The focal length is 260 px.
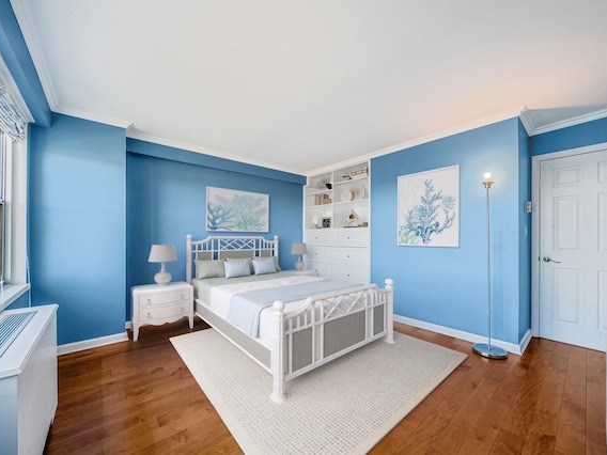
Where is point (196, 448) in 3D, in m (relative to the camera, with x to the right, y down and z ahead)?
(-0.63, 1.32, 1.60)

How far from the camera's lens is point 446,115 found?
2.87 meters

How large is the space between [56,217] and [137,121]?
1.35 metres

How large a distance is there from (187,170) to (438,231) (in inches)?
149

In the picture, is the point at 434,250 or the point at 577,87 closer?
the point at 577,87

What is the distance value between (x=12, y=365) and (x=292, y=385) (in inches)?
68.2

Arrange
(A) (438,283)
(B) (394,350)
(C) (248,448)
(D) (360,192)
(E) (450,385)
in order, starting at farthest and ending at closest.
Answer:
(D) (360,192)
(A) (438,283)
(B) (394,350)
(E) (450,385)
(C) (248,448)

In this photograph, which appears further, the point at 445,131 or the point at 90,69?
the point at 445,131

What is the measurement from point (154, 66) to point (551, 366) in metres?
4.50

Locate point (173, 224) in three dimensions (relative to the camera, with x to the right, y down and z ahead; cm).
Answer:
(-195, -4, 409)

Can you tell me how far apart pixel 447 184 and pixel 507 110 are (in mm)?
963

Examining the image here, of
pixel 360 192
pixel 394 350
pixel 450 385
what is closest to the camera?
pixel 450 385

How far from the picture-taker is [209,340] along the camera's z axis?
3183 mm

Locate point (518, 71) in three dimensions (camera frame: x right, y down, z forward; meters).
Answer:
(1.75, -1.27, 2.06)

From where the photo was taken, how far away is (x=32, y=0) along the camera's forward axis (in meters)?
1.58

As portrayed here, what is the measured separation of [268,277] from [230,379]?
5.76ft

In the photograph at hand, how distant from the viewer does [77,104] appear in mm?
2807

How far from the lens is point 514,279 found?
2.76 meters

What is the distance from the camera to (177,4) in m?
1.57

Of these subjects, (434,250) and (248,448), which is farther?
(434,250)

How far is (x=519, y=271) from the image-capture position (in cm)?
278

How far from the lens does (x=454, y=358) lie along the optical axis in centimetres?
264

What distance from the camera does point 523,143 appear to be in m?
2.92
